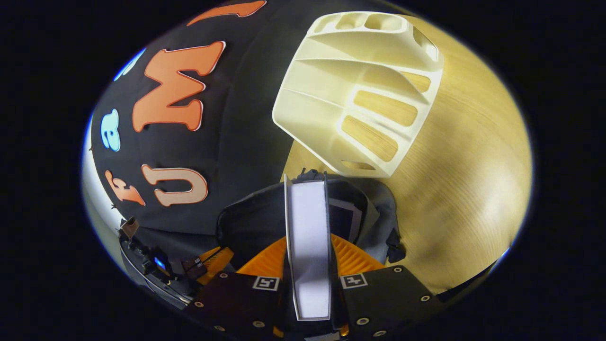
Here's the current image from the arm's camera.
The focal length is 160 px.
Operator: What is the true 3D distance from point (409,157) to point (289,128)?
Robot: Approximately 24.5 cm
Operator: Please report the distance between the lens and point (218,166).
Robot: Approximately 57.6 cm
Operator: Need to know the nearer one: point (181,173) or point (238,94).
Robot: Point (238,94)
Operator: Say how far point (322,99) is from point (276,154).
Robot: Approximately 40.1 cm
Operator: Depth of point (289,128) from the viewer?
Robot: Approximately 30.5 cm
Operator: What depth would a depth sensor at the camera report for point (409,157)?
Robot: Approximately 22.1 cm
Operator: does point (276,154) sit closer to the lens than point (322,99) does
(Y/N)
Robot: N
